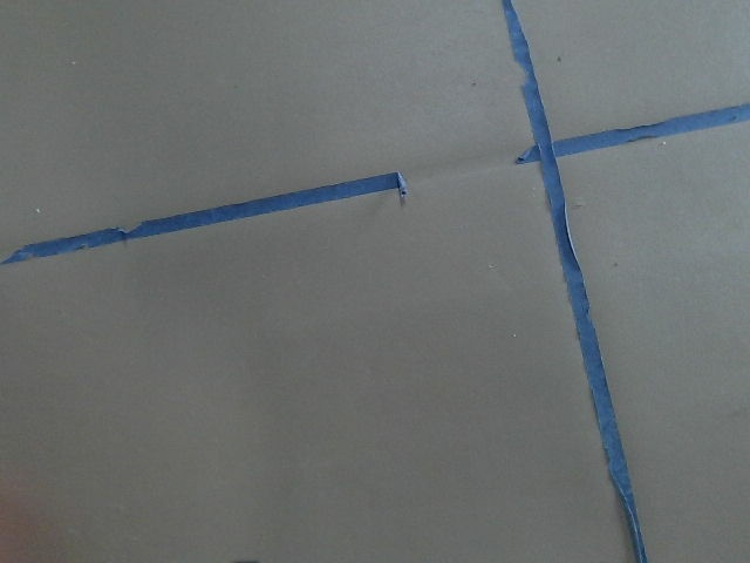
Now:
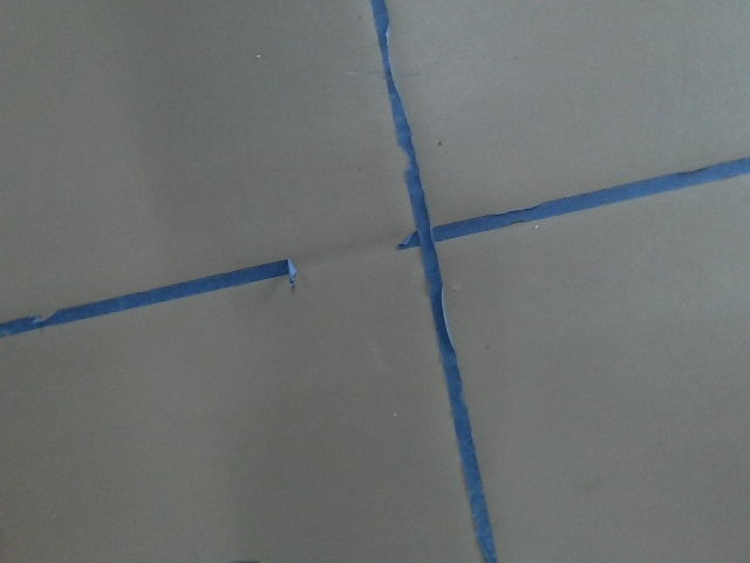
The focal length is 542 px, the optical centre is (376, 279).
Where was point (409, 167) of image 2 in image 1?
[527, 81]
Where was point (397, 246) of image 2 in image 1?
[516, 161]
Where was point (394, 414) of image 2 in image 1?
[514, 336]
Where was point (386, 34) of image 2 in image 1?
out of view
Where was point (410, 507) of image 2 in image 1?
[533, 438]
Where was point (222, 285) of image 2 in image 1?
[325, 198]
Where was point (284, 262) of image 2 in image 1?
[393, 175]
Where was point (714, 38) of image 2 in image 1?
out of view
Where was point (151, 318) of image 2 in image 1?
[247, 231]
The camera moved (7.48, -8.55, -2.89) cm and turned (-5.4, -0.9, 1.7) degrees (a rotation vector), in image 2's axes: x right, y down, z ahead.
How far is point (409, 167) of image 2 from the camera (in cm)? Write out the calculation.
Match in image 1: (527, 81)
Lens distortion: small
Without the rotation = (527, 81) rotated by (5.4, 0.9, -1.7) degrees = (536, 15)
Parallax in y = 15 - 167 = -152 px
Pixels from centre = 15 - 279 = -264 px
Depth = (focal length * move down - pixels from centre * move ahead) / parallax = (542 * (-8.55) - (-264) * (-2.89)) / (-152) = (-4634.1 - 762.96) / (-152) = -5397.06 / (-152) = 35.5 cm
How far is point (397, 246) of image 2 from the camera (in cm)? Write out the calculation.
Match in image 1: (516, 161)
Lens distortion: small
Without the rotation = (516, 161) rotated by (5.4, 0.9, -1.7) degrees = (524, 101)
Parallax in y = 101 - 246 = -145 px
Pixels from centre = 101 - 279 = -178 px
Depth = (focal length * move down - pixels from centre * move ahead) / parallax = (542 * (-8.55) - (-178) * (-2.89)) / (-145) = (-4634.1 - 514.42) / (-145) = -5148.52 / (-145) = 35.5 cm
